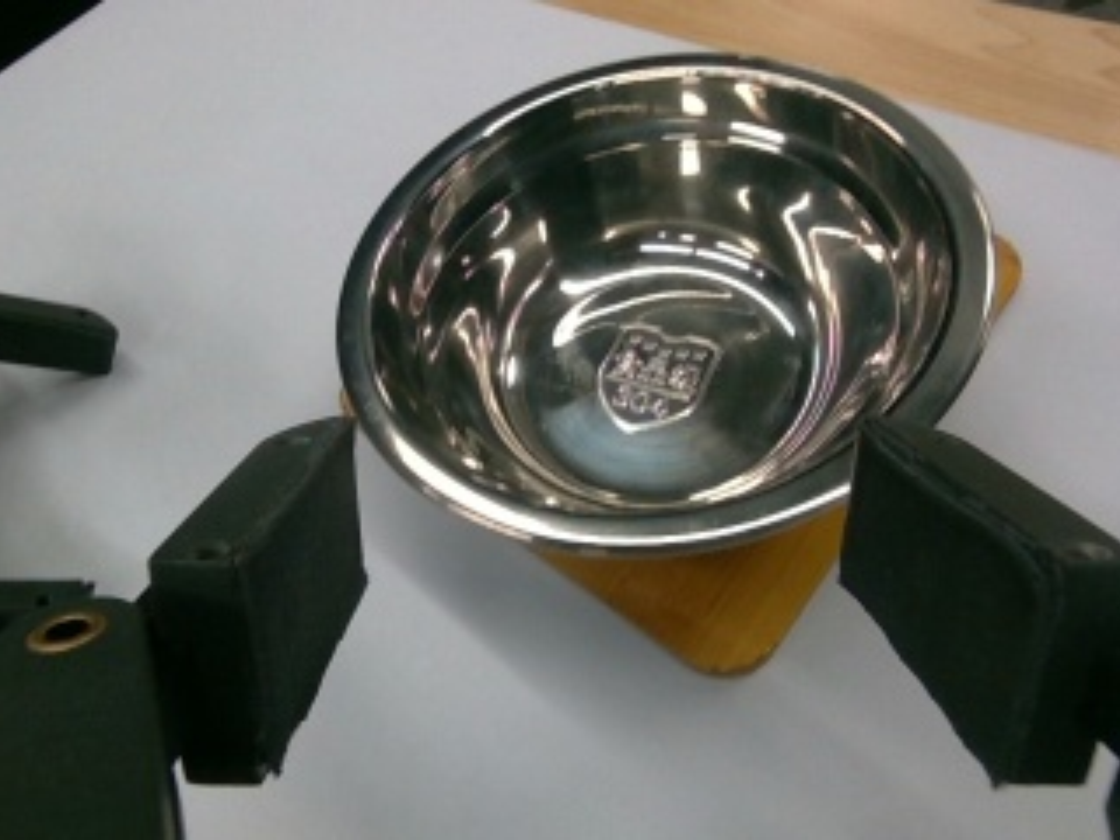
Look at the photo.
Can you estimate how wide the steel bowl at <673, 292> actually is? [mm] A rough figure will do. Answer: 135 millimeters
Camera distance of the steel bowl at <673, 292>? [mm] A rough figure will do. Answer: 211 millimeters
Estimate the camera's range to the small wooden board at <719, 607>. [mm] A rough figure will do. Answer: 168 millimeters
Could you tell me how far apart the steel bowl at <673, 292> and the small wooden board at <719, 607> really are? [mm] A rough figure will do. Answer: 88 millimeters
